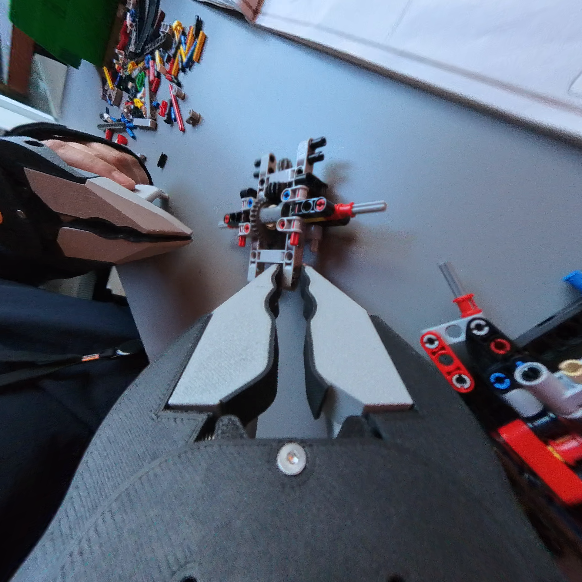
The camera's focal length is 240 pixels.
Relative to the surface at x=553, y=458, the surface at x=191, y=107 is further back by 6.8 in.
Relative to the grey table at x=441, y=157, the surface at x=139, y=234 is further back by 2.2 in.
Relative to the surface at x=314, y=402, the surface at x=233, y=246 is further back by 5.0 in.
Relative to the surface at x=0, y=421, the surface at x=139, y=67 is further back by 2.8 in.
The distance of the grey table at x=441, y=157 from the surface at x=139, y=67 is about 15.1 in.
